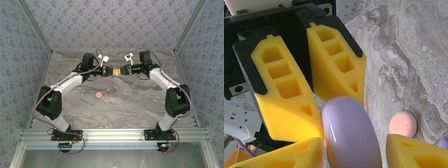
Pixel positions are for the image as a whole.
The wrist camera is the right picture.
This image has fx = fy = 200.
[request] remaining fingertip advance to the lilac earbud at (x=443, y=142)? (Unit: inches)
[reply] Around 5.2in forward.
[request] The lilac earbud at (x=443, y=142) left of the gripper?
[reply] No.
